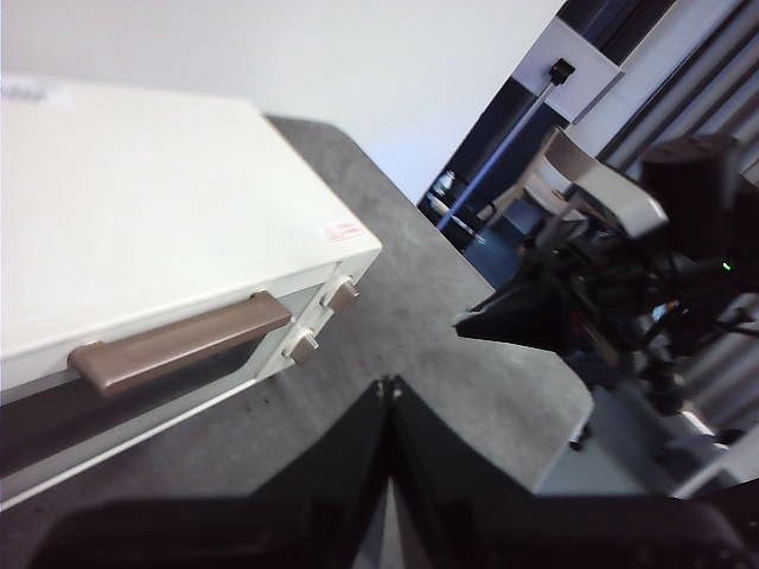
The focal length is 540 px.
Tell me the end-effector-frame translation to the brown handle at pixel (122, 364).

left: 13.0 cm, down: 5.7 cm and forward: 12.8 cm

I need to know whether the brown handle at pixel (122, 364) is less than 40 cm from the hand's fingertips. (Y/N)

Y

